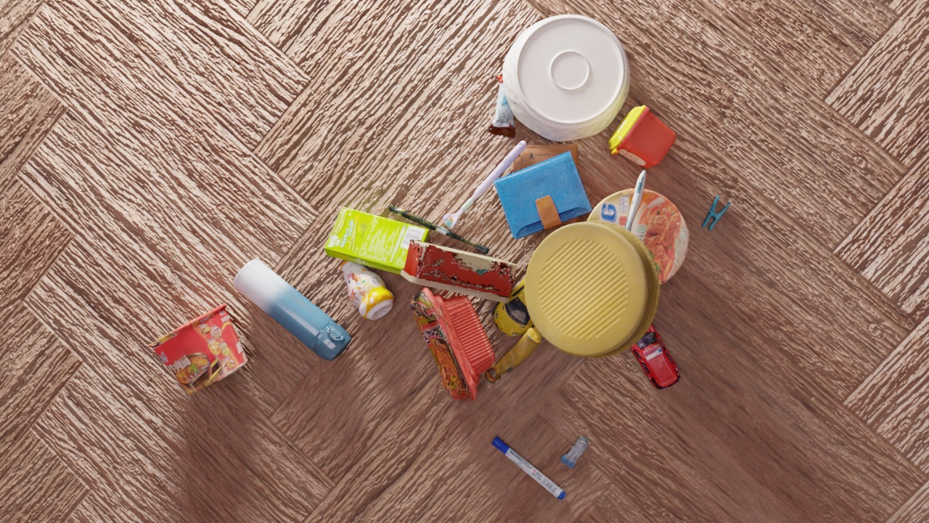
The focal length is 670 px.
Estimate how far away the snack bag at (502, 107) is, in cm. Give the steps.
Opposite edges: (502, 75), (492, 134)
Physical size parallel to the image plane ≈ 9.8 cm
Apparent size = √((502 − 492)² + (134 − 75)²) = 60 px
Depth = focal length × physical size ÷ apparent size = 670 × 9.8 ÷ 60 = 109.4 cm
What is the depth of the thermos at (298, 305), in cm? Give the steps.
Opposite edges: (241, 268), (342, 351)
Physical size parallel to the image plane ≈ 22.2 cm
Apparent size = √((342 − 241)² + (351 − 268)²) = 131 px
Depth = focal length × physical size ÷ apparent size = 670 × 22.2 ÷ 131 = 113.5 cm
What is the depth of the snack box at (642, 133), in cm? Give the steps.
Opposite edges: (647, 106), (612, 154)
Physical size parallel to the image plane ≈ 9.2 cm
Apparent size = √((647 − 612)² + (154 − 106)²) = 59 px
Depth = focal length × physical size ÷ apparent size = 670 × 9.2 ÷ 59 = 104.5 cm
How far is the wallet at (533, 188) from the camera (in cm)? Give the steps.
Opposite edges: (503, 209), (581, 180)
Physical size parallel to the image plane ≈ 13.2 cm
Apparent size = √((581 − 503)² + (209 − 180)²) = 83 px
Depth = focal length × physical size ÷ apparent size = 670 × 13.2 ÷ 83 = 106.6 cm
